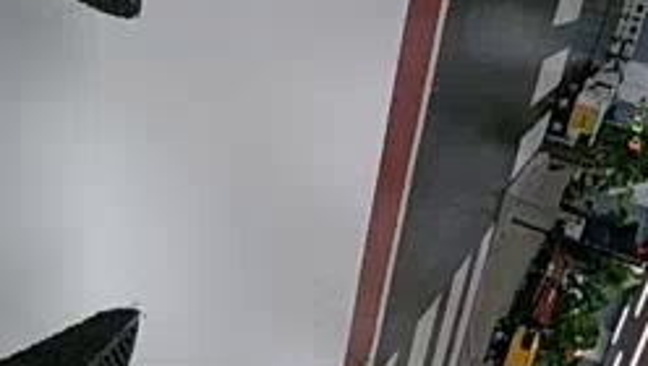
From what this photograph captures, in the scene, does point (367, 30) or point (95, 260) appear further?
point (367, 30)

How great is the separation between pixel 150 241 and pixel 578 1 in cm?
773.4

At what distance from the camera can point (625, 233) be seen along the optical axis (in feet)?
26.662

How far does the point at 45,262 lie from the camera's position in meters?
0.261

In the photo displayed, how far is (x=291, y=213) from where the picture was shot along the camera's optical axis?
1.455 ft

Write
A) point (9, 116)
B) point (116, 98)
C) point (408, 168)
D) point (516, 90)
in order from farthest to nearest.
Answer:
point (516, 90), point (408, 168), point (116, 98), point (9, 116)

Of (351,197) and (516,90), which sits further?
(516,90)

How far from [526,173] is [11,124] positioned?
7376mm

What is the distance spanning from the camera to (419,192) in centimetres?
352.4

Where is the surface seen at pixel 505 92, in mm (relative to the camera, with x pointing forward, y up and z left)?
(4813, 787, -1587)

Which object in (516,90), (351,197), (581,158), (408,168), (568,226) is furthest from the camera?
(568,226)

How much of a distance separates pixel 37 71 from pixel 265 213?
206mm

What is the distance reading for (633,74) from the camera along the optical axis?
35.370 ft

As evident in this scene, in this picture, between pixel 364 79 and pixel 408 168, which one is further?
pixel 408 168

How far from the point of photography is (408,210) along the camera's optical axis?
347.8 centimetres

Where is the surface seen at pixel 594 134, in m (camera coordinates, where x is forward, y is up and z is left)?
(8.402, 0.743, -4.170)

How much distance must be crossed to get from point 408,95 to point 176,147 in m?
2.663

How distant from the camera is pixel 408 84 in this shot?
2.843 m

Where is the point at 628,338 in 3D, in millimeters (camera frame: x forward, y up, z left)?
(9607, -2735, -5340)

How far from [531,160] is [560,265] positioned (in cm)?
402.9

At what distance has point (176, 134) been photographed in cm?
30.5

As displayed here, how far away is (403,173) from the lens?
316.7 cm

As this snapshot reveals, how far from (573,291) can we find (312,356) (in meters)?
11.036
